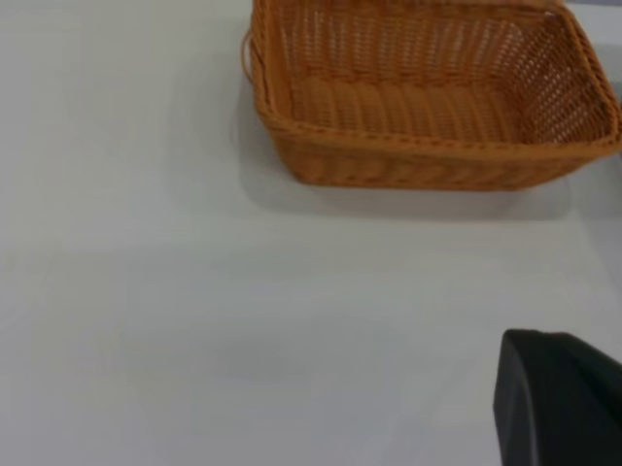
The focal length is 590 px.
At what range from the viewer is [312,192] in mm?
510

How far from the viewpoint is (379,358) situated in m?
0.43

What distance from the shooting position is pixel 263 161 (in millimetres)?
523

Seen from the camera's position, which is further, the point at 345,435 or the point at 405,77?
the point at 405,77

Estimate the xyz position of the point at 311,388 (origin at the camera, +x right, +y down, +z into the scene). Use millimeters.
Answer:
(-4, 104, 416)

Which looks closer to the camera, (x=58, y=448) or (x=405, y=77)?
(x=58, y=448)

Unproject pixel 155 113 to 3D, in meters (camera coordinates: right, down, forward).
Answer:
(-0.146, -0.115, 0.541)

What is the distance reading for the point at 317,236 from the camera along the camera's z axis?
487 mm

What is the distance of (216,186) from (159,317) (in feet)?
0.42

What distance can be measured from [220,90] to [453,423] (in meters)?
0.36

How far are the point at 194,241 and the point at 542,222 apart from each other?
29.8 centimetres

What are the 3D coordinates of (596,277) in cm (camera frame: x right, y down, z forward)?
(22.9, 3.1, 49.4)

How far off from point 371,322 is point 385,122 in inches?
8.21

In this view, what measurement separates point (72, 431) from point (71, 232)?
0.15 m

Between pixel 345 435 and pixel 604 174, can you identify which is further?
pixel 604 174

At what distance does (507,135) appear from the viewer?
0.56 meters

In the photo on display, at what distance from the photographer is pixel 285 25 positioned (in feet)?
1.80

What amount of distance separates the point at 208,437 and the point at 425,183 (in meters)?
0.26

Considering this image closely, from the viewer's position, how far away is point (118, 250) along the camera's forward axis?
0.46 m

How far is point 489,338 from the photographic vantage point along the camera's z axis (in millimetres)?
452

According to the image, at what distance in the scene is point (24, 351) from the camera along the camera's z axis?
40.6 centimetres
